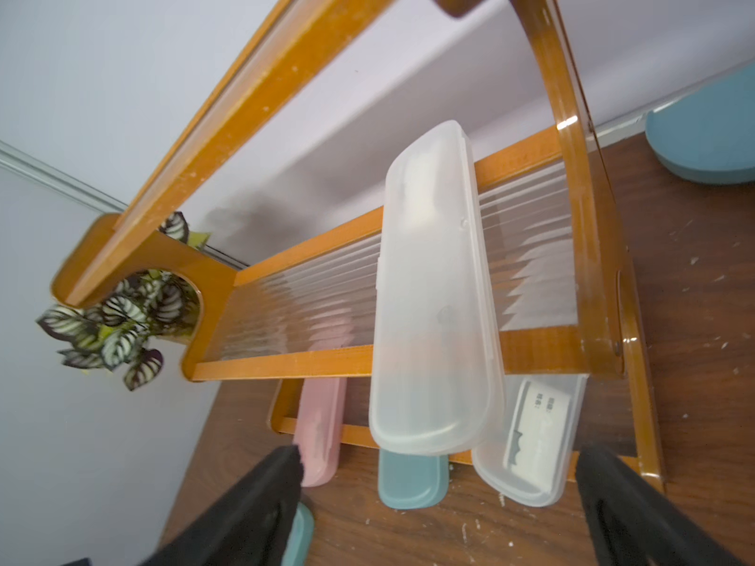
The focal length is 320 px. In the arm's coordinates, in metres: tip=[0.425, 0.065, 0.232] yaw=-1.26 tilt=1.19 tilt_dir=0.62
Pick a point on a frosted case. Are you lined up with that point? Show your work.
Frosted case: at (431, 294)
Going straight down, the gripper lands at: (596, 503)
Error right in the picture ≈ -0.017 m
Error up in the picture ≈ 0.081 m
Picture right, in the arm's axes = (cos(yaw), sin(yaw)) = (cos(-1.26), sin(-1.26)) = (0.306, -0.952)
Picture up, in the arm's axes = (-sin(yaw), cos(yaw)) = (0.952, 0.306)
Move = error right × picture right + error up × picture up = -0.017 × (0.306, -0.952) + 0.081 × (0.952, 0.306) = (0.072, 0.041) m
New position = tip + move = (0.425, 0.065) + (0.072, 0.041) = (0.497, 0.106) m
Length of the move = √(0.072² + 0.041²) = 0.083 m
Lined up (within 0.02 m)? 0.083 ≥ 0.02, so no
